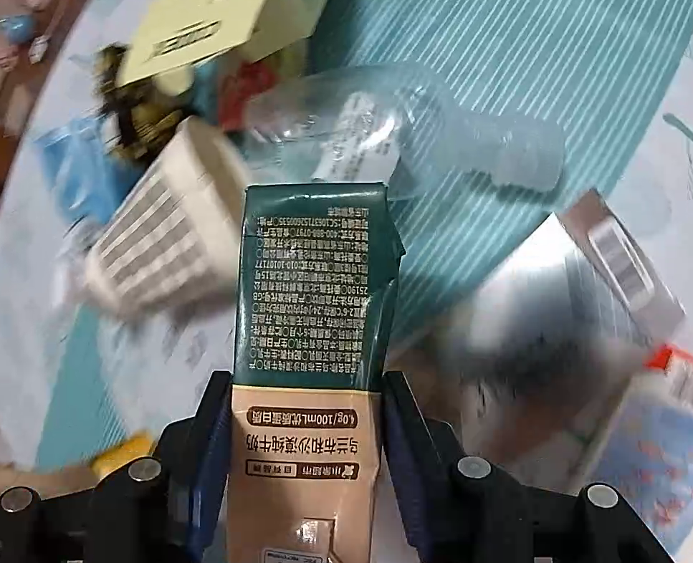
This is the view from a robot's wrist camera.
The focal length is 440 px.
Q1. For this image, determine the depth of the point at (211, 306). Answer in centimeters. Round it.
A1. about 22 centimeters

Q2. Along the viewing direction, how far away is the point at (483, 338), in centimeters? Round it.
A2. about 15 centimeters

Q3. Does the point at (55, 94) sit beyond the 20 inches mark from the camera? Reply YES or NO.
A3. NO

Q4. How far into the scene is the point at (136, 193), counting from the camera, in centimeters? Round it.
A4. about 19 centimeters

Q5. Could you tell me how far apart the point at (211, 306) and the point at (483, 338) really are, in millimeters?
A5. about 139 millimeters

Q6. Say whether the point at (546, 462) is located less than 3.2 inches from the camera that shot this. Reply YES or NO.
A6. NO

